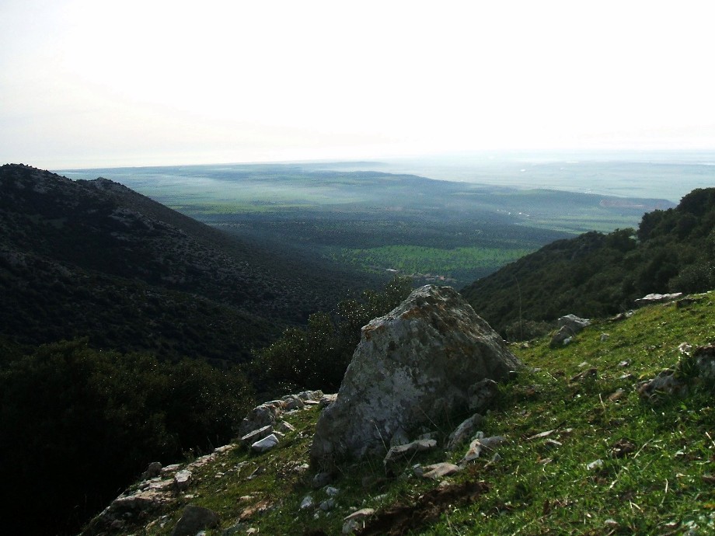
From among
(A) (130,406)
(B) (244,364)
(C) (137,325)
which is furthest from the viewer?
(C) (137,325)

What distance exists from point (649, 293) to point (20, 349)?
3221cm

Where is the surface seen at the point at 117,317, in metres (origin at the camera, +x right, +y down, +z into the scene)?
(-17.85, 3.67, 35.78)

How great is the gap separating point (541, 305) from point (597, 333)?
18.7 meters

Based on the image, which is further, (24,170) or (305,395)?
(24,170)

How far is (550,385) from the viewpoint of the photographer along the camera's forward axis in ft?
23.8

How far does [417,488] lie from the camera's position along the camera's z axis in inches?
210

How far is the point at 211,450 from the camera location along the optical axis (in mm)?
13250

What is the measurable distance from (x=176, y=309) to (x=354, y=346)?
74.7ft

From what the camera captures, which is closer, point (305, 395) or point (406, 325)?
point (406, 325)

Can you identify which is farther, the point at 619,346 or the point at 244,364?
the point at 244,364

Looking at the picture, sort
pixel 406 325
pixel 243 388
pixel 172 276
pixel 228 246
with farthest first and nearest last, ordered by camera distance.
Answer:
pixel 228 246
pixel 172 276
pixel 243 388
pixel 406 325

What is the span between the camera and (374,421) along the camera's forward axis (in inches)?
298

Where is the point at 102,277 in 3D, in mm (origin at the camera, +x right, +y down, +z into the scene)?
(-21909, 834, 41250)

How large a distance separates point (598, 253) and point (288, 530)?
36322 millimetres

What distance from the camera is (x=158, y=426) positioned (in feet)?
45.4

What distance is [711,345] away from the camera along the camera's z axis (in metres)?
5.22

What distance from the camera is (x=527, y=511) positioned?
4.11m

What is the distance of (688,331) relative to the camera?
869 centimetres

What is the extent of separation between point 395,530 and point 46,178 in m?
68.9

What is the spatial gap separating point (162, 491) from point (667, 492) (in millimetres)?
9359

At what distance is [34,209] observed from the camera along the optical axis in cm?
5275

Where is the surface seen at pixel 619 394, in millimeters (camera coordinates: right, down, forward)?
(3211, 1551, 5902)
